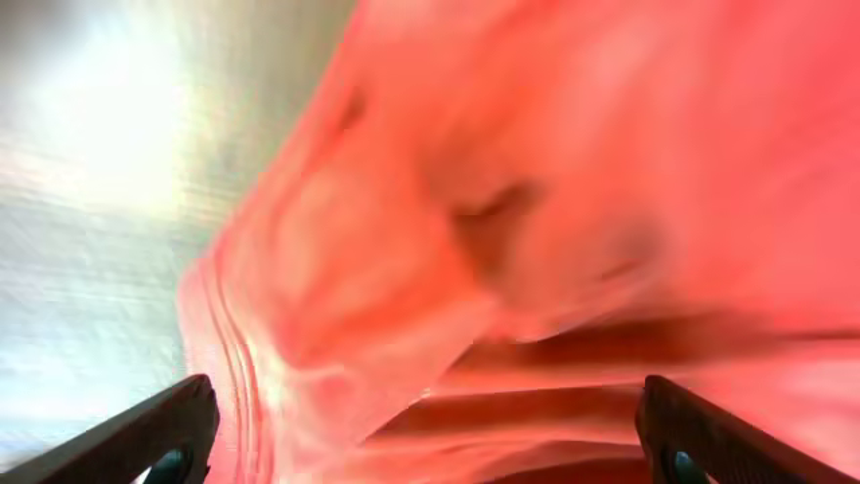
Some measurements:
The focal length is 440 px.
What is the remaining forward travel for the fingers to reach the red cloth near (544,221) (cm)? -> About 7.5 cm.
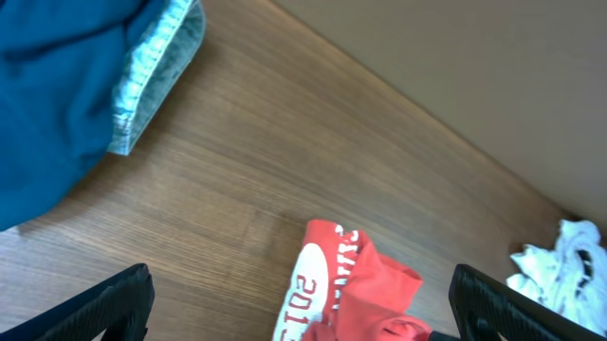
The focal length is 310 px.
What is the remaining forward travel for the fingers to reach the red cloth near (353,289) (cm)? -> About 17.1 cm.
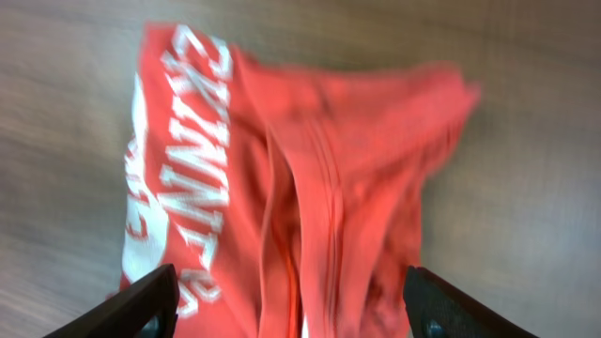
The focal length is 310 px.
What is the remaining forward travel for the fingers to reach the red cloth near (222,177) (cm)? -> About 10.3 cm.
